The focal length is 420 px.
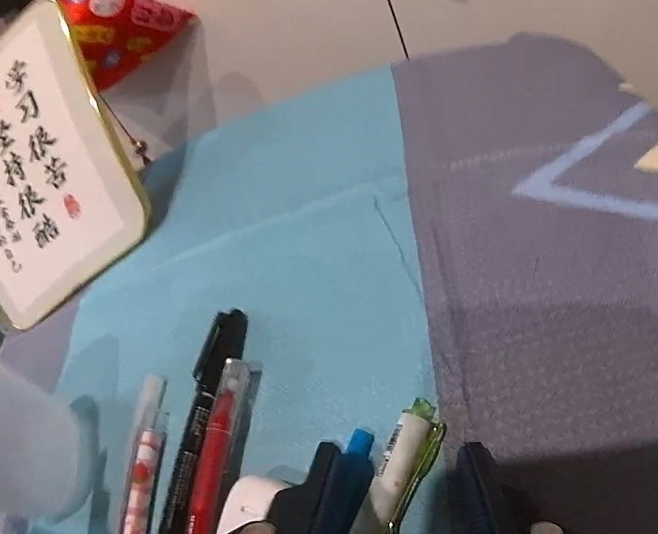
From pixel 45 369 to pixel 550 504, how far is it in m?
0.330

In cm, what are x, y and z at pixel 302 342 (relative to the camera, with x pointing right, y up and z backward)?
(-1.1, -3.1, -17.1)

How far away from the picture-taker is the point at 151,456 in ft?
0.521

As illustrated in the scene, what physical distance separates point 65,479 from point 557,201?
0.914ft

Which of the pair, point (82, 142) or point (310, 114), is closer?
point (82, 142)

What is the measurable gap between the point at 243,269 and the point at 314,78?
0.403 m

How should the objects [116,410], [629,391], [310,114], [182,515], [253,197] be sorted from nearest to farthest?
[629,391] < [182,515] < [116,410] < [253,197] < [310,114]

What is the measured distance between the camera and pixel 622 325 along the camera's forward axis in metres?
0.118

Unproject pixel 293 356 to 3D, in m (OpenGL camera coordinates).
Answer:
(-0.015, -0.036, -0.168)

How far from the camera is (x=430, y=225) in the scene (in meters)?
0.184

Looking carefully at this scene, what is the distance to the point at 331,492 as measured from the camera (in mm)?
88

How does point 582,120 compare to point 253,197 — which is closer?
point 582,120

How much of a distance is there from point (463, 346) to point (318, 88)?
0.293m

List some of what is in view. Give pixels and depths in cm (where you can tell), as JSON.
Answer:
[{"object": "pink-patterned pen", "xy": [144, 460], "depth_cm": 15.7}, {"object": "black marker", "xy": [205, 398], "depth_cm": 15.6}, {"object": "red pen", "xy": [219, 446], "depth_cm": 14.1}, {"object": "green-and-white pen", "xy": [403, 460], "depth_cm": 11.3}, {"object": "cup", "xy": [1, 446]}, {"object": "blue pen", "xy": [360, 444], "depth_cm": 12.6}]

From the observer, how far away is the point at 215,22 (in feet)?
1.557

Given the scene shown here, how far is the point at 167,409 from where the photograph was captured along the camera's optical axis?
17.9 centimetres

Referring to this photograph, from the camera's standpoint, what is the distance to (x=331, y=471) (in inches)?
3.76

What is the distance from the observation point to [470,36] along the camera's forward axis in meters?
0.450
